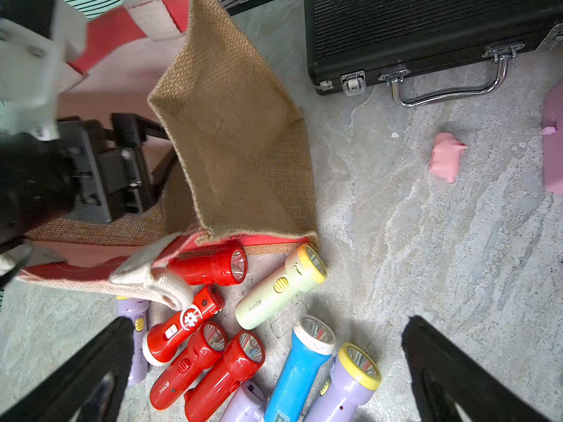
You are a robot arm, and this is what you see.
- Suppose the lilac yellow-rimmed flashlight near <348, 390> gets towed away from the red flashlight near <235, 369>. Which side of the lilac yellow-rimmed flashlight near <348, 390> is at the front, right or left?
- right
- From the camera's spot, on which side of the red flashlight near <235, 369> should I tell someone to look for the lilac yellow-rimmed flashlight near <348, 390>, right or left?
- right
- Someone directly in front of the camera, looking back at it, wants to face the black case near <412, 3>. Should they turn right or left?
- left
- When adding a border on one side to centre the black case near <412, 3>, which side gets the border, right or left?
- right
